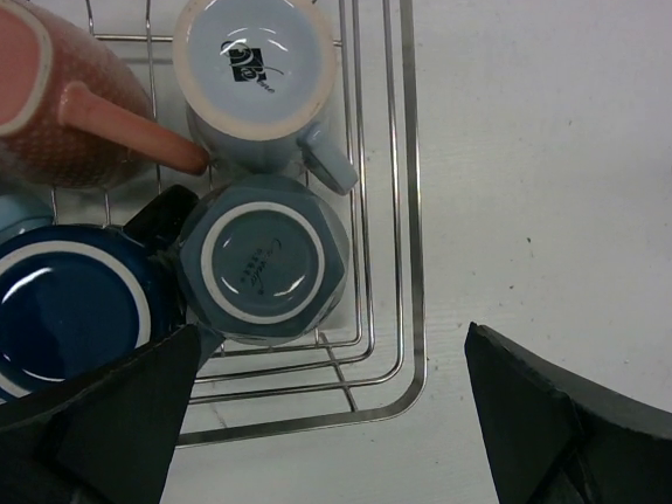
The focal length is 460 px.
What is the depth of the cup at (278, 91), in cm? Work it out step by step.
Real size ≈ 5.9 cm
Edge pixels: (188, 108), (333, 82)
Size in the image = √((333 - 188)² + (108 - 82)²) = 147 px
Distance from the camera = focal length · real size / size in the image = 460 · 5.9 / 147 = 18.5 cm
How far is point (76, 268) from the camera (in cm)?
18.5
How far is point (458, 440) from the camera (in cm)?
34.8
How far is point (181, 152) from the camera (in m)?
0.209
